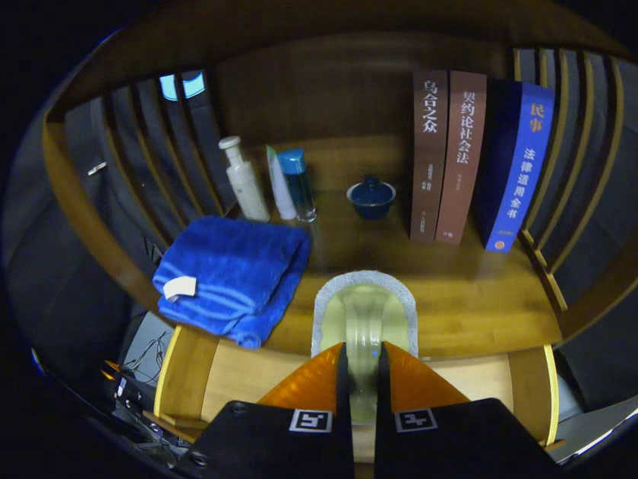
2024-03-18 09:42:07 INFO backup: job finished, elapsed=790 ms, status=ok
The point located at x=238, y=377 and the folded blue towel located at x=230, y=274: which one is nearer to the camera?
The folded blue towel.
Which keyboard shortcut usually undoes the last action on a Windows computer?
Ctrl+Z
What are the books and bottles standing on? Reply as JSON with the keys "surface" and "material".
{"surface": "shelf", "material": "wood"}
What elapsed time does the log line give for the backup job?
790 ms
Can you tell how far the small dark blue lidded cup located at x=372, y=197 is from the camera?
Approximately 36.4 centimetres.
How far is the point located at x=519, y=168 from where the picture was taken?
Approximately 19.8 centimetres.
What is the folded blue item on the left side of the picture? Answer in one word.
Towel
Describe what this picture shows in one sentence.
A gripper with orange fingers reaches toward a wooden shelf unit holding a folded blue towel, a few bottles and a tube, a small dark lidded bowl and some thick books with Chinese titles.
